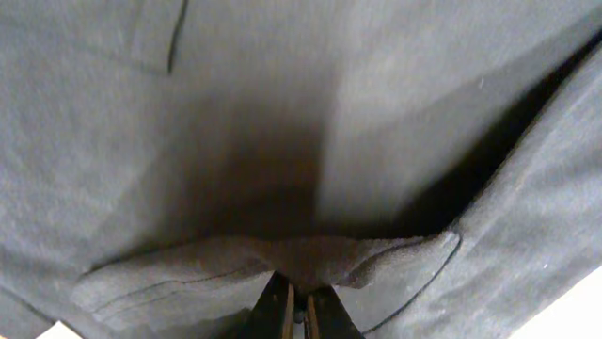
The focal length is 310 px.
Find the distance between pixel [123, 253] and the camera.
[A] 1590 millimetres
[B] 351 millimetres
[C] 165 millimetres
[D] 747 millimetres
C

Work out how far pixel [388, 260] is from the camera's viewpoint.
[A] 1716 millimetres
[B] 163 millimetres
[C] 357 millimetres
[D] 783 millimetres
B

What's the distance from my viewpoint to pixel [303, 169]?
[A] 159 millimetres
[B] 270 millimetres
A

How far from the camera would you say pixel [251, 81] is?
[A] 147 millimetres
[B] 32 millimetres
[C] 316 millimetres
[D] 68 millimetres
A

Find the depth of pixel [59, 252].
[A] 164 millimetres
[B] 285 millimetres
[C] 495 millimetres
A

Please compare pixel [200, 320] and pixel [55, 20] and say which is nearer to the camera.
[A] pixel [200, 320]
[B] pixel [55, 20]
B

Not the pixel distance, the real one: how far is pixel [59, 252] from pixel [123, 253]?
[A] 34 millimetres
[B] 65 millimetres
A

